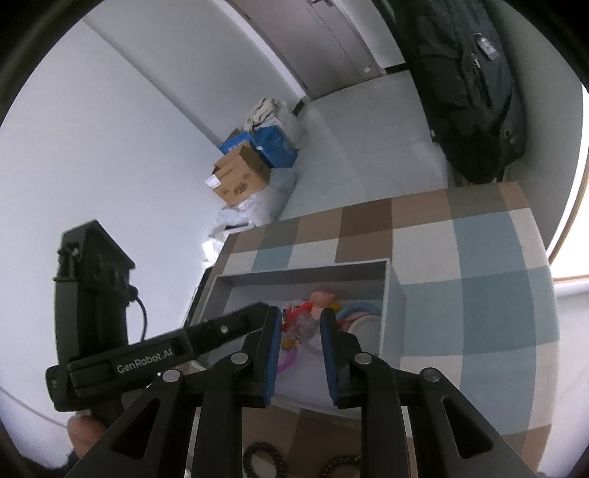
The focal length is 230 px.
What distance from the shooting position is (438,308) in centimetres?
15.2

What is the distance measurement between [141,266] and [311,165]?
105.0cm

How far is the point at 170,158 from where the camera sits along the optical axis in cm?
95.5

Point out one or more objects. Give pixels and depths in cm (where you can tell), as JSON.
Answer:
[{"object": "red-and-clear hair clip", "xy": [297, 321]}, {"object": "box", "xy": [305, 276], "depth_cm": 18.1}]

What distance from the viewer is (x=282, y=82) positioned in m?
1.796

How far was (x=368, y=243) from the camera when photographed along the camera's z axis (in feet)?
0.751

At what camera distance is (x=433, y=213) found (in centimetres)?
19.9

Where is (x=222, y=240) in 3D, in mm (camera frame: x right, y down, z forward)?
(-392, -74, 1088)

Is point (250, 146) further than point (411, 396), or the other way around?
point (250, 146)

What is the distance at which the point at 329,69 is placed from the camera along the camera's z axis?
5.545 feet

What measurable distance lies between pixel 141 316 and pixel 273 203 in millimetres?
837

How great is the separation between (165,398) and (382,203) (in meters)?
0.258

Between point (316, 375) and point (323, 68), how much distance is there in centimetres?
249.7

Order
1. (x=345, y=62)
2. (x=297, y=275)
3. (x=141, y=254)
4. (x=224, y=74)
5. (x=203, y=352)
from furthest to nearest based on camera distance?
(x=345, y=62) > (x=224, y=74) > (x=141, y=254) > (x=297, y=275) > (x=203, y=352)

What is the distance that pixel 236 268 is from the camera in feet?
1.097

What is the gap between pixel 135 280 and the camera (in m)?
0.816

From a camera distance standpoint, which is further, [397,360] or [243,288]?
[243,288]

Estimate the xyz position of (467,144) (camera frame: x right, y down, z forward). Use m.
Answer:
(0.276, -0.184, 0.267)
